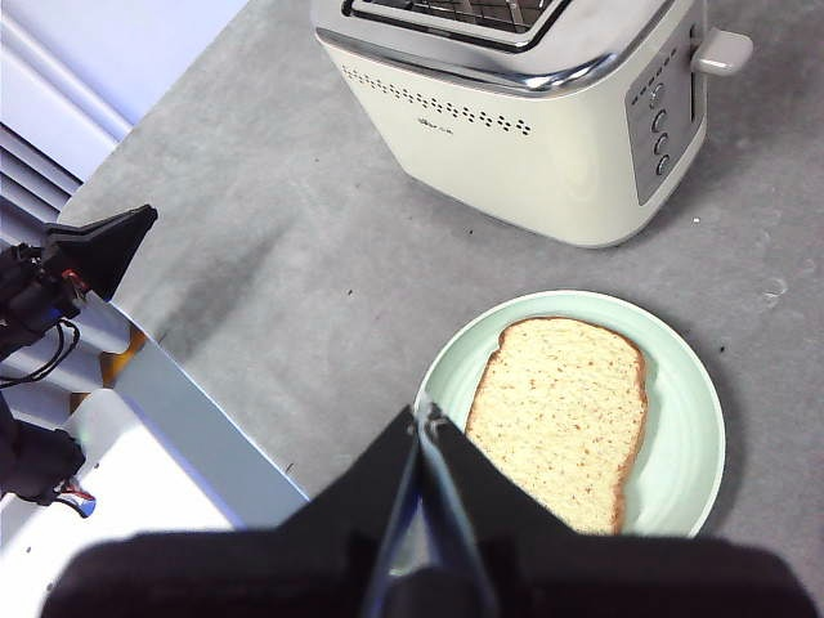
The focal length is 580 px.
Input: I'm wondering whether the grey lever is less wide than 6 centimetres. Answer yes or no.
Output: Yes.
Input: I'm wondering how far the toaster located at column 554, row 115 is from the plate located at column 674, row 483. (in centimetres) A rough figure will do. Spell it out.
Output: Twenty-three centimetres.
Input: Order the bread and the toaster by distance to the camera: which is closest?
Output: The toaster.
Input: I want to know how far the grey lever is from the camera. (in centimetres) A rough figure will do. Spell it out.
Output: Thirty-three centimetres.
